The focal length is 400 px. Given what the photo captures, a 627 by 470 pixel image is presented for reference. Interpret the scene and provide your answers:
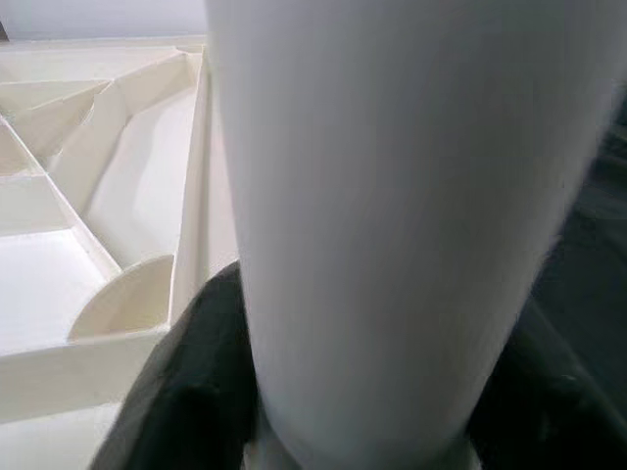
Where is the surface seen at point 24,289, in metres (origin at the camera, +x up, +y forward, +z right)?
(-0.025, 0.167, -0.122)

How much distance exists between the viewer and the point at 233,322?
0.204 feet

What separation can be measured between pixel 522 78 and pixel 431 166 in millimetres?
12

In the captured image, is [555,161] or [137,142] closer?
[555,161]

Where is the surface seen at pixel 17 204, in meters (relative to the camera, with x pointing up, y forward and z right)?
(0.013, 0.191, -0.143)

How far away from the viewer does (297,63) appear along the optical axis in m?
0.04

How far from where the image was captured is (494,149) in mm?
42

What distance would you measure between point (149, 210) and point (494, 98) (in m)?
0.20

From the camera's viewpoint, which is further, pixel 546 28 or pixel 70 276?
pixel 70 276

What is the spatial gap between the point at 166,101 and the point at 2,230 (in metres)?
0.19

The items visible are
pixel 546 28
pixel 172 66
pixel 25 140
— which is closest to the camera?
pixel 546 28

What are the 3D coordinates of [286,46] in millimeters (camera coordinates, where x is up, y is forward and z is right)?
(19, 40, -3)

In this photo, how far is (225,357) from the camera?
57 millimetres

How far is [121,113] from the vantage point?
31.2 cm

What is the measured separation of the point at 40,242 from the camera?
0.629 ft

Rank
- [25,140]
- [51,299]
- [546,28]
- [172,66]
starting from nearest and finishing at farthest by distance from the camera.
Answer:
[546,28] → [51,299] → [25,140] → [172,66]

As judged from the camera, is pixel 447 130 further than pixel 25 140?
No

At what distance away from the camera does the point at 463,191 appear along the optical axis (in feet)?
0.14

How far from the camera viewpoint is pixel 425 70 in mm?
39

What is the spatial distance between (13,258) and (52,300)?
42mm

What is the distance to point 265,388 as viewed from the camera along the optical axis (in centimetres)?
5.8

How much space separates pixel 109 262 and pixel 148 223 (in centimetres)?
3.9
